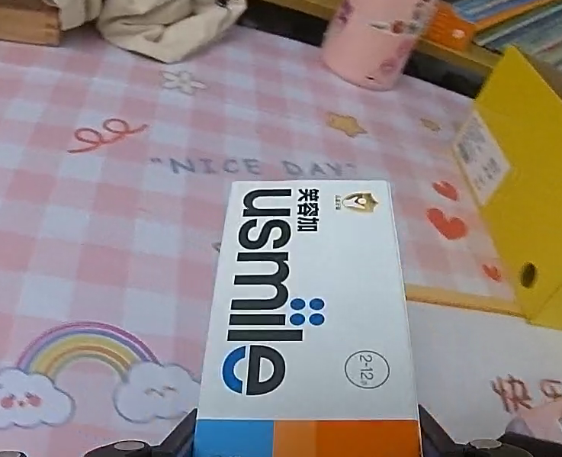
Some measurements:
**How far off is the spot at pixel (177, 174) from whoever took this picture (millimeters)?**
roughly 367 mm

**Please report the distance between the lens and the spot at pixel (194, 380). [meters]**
roughly 0.259 m

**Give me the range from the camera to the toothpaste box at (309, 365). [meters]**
roughly 0.130 m

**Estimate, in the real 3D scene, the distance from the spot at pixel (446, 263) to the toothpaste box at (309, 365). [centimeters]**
roughly 28.3 cm

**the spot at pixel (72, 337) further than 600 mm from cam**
no

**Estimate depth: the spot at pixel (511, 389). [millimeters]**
roughly 318 mm

